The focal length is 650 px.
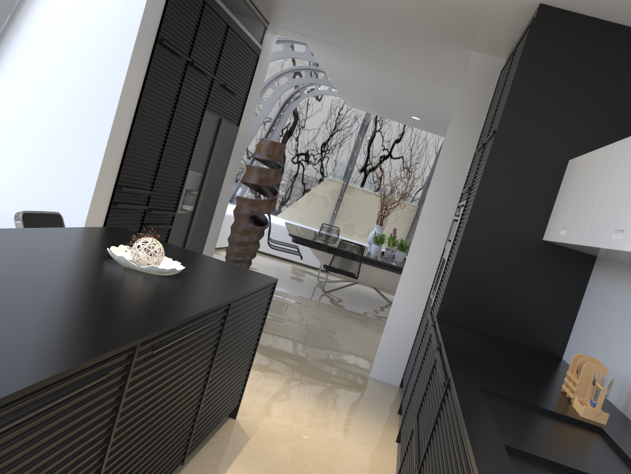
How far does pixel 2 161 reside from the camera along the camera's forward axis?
174 inches

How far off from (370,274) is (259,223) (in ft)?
6.91

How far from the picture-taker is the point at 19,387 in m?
1.26

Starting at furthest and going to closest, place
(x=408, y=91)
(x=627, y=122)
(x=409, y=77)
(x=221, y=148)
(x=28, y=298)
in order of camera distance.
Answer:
(x=408, y=91) > (x=409, y=77) > (x=221, y=148) > (x=627, y=122) > (x=28, y=298)

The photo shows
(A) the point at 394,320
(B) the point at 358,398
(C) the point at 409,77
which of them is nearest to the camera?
(B) the point at 358,398

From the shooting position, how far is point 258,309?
3.44m

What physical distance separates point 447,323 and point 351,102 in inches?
265

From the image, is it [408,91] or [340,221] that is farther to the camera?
[340,221]

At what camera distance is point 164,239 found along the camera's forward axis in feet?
18.8

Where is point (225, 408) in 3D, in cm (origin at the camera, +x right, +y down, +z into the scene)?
(-47, 90, 337)

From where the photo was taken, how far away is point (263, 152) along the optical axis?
298 inches

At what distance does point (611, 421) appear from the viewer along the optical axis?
256 centimetres

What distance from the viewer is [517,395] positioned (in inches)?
99.8

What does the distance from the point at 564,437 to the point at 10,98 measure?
4009 millimetres

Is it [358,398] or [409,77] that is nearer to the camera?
[358,398]

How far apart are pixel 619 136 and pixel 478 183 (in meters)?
0.89

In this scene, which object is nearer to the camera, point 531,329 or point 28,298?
point 28,298

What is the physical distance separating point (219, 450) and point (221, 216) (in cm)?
410

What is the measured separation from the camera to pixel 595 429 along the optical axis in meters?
2.42

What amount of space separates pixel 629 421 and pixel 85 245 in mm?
2479

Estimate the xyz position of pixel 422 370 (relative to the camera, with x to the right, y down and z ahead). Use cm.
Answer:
(65, 82, 391)

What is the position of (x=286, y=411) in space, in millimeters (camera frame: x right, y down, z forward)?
(-186, 1114, 4118)

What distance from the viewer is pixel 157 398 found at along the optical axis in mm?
2151
